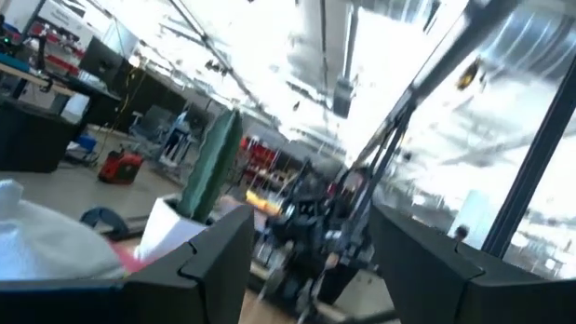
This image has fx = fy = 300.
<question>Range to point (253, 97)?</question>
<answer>The depth is 547.1 cm.</answer>
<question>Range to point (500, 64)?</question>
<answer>The depth is 266.0 cm.</answer>
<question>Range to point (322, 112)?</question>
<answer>The depth is 526.0 cm.</answer>
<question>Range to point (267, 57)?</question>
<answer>The depth is 507.9 cm.</answer>
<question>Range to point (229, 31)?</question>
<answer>The depth is 492.3 cm.</answer>
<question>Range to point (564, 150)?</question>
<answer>The depth is 220.7 cm.</answer>
